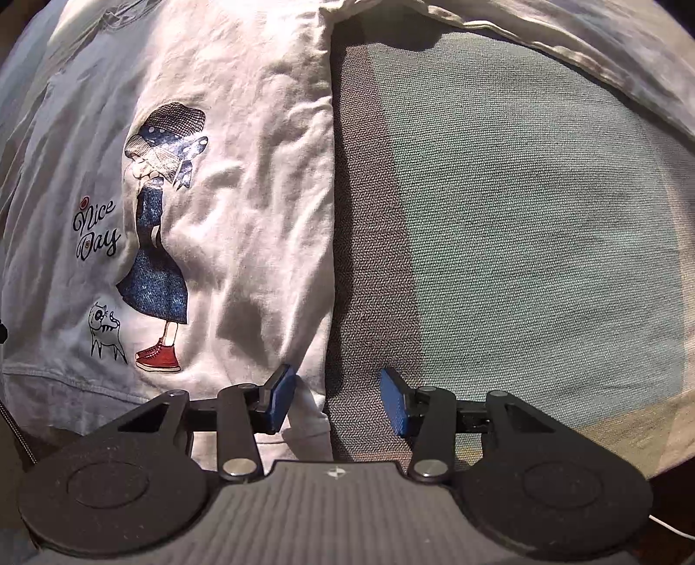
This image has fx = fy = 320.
camera to the grey-green bed cover at (521, 209) distance pls
Round it.
~0.14 meters.
Of the point at (421, 201) and the point at (95, 161), which sits deeper in the scene?
The point at (95, 161).
When you look at this photo, can you tell me which of the two, the point at (124, 322) or the point at (540, 367), is positioned farther away from the camera that took it?
The point at (124, 322).
